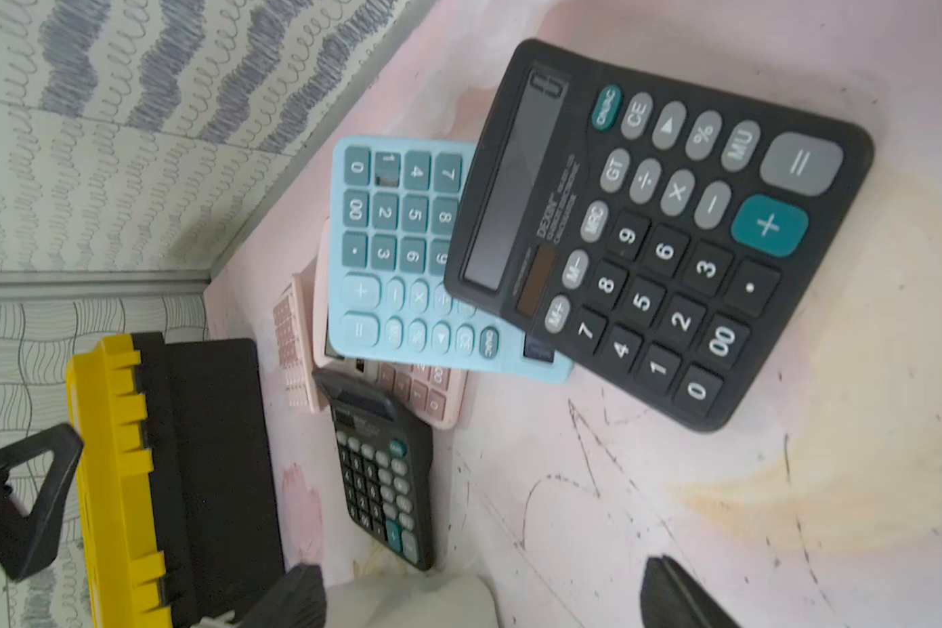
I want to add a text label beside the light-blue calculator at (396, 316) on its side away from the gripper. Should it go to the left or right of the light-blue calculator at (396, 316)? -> left
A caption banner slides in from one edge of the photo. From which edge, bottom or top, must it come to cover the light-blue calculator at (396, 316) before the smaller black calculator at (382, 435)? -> top
